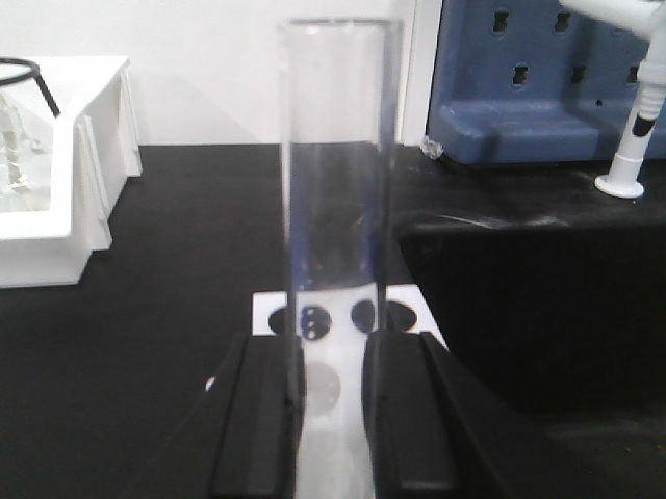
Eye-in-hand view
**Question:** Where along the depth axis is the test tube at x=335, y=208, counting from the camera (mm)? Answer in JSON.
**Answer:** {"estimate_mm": 93}

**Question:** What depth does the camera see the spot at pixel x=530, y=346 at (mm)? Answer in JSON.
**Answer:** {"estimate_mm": 526}

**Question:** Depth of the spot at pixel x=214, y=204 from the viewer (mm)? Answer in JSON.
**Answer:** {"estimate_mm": 476}

